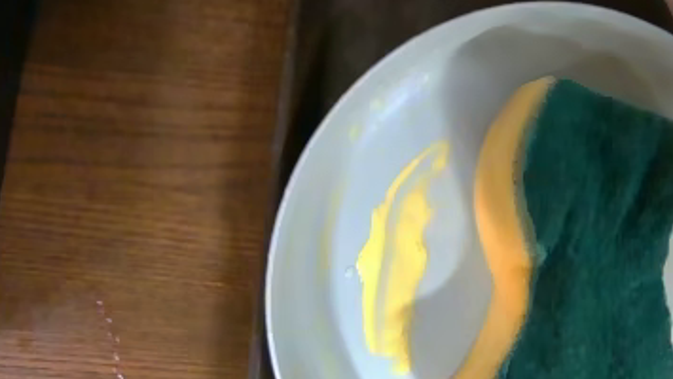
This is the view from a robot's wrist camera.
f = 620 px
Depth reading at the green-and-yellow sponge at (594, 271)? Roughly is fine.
The green-and-yellow sponge at (594, 271) sits 17 centimeters from the camera.
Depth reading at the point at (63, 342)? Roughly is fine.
The point at (63, 342) sits 20 centimeters from the camera.
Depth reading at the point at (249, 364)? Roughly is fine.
The point at (249, 364) sits 20 centimeters from the camera.
